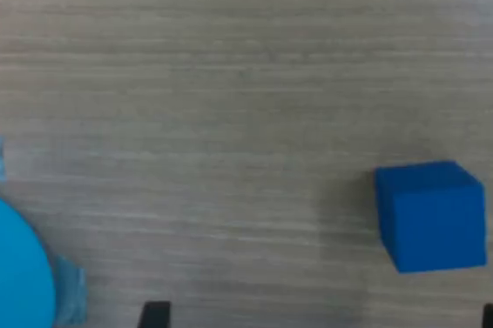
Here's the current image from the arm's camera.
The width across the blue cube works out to 1.3 inches.
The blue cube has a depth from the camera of 6.1 inches.
